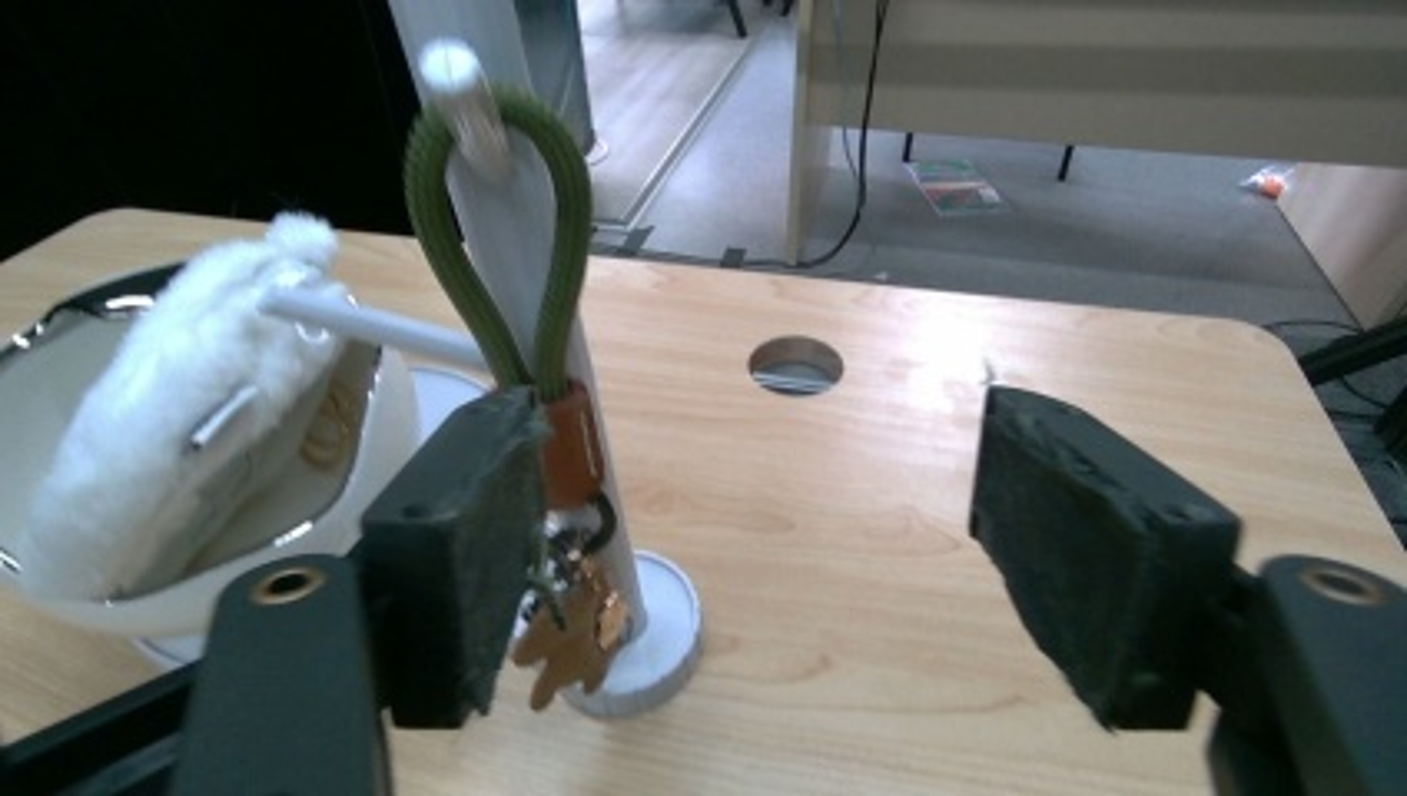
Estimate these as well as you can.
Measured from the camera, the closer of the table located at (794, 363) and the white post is the white post.
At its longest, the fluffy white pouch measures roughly 13 centimetres.
